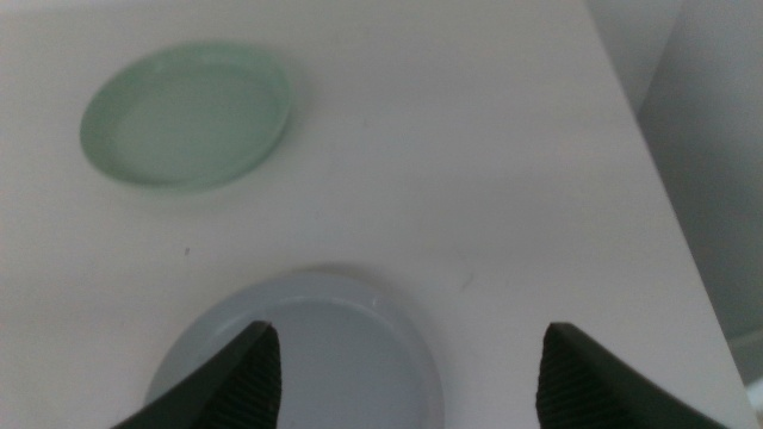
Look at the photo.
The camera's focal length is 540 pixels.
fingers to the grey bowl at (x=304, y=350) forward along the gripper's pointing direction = 8.4 in.
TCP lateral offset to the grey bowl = Left by 2.4 in.
